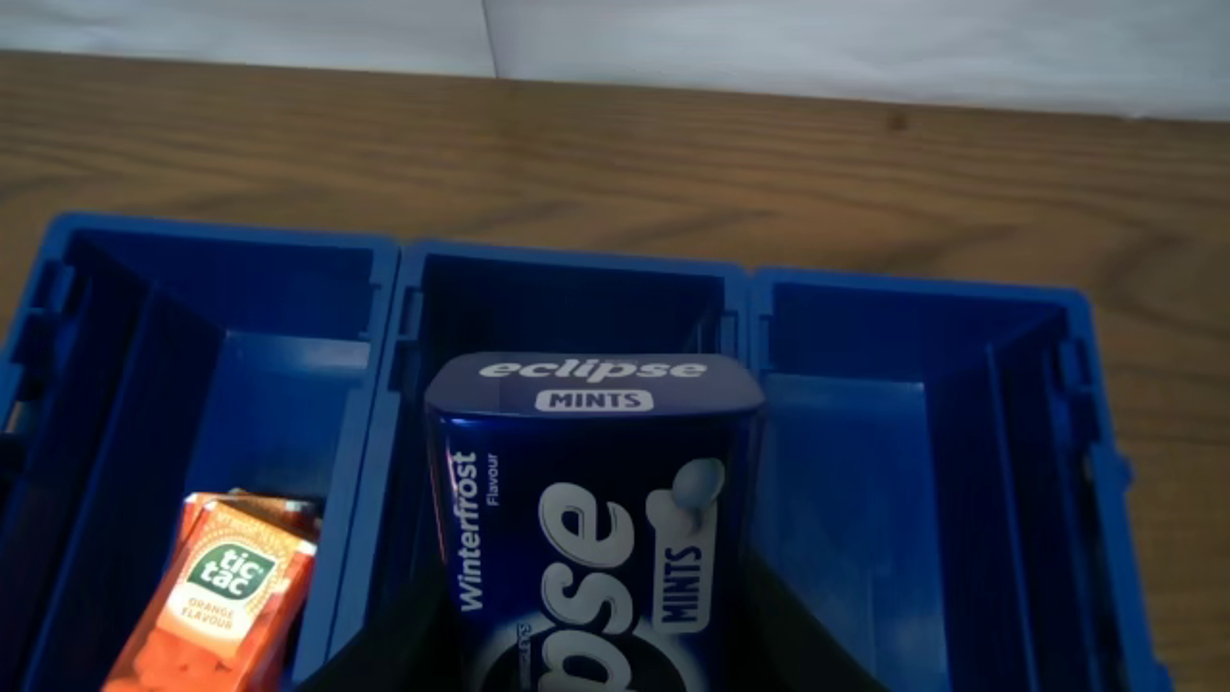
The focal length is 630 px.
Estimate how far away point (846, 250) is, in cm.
27.6
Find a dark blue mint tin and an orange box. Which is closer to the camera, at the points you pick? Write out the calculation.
Dark blue mint tin: at (596, 444), depth: about 6.3 cm
Orange box: at (206, 641), depth: about 17.2 cm
Depths: 6.3 < 17.2
Closer to the camera: dark blue mint tin
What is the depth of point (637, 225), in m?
0.275
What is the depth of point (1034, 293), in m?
0.180
